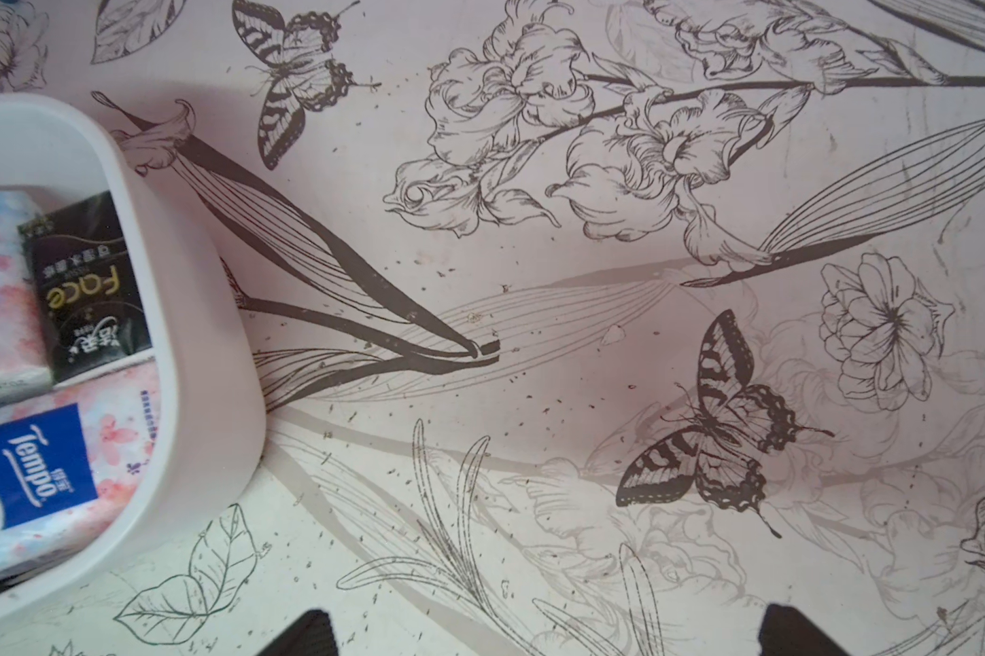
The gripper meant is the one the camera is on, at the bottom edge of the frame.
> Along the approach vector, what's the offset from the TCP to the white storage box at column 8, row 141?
~12.2cm.
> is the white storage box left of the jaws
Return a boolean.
True
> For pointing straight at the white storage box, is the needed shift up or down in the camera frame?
Up.
